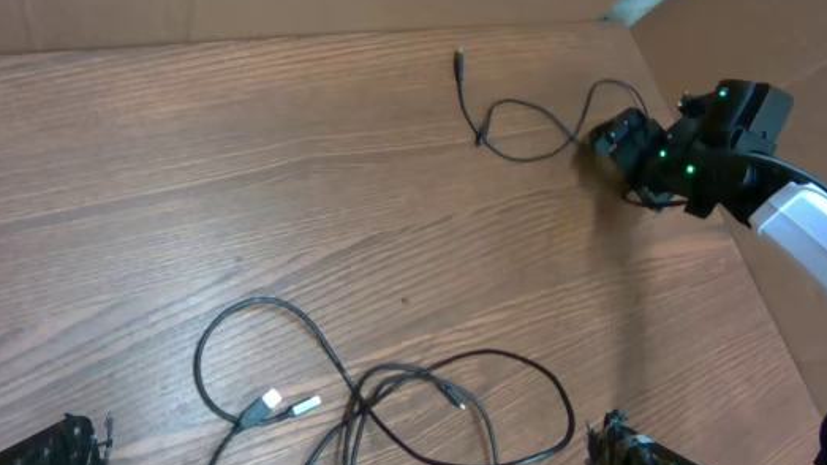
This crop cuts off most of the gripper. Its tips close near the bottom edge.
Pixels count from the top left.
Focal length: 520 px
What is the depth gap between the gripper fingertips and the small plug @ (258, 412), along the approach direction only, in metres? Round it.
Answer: 0.28 m
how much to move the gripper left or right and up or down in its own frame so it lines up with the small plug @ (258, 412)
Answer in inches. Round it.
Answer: left 3 in, down 10 in
